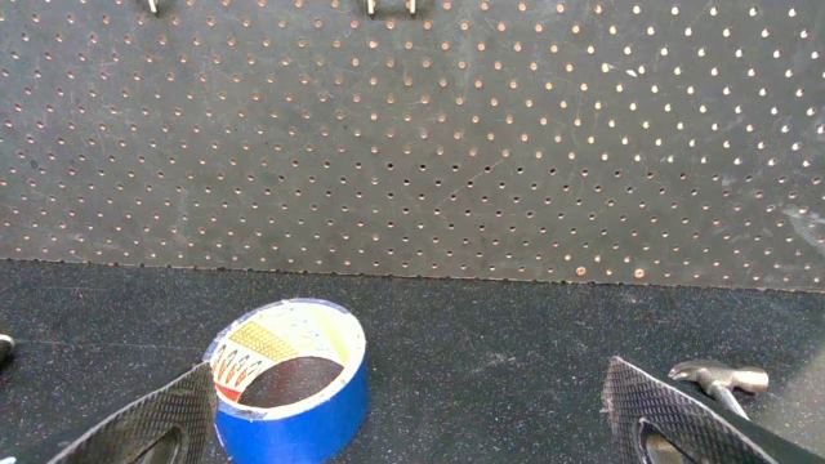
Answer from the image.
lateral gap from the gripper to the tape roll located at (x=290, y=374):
8.3cm to the left
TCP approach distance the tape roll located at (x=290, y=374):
13.1cm
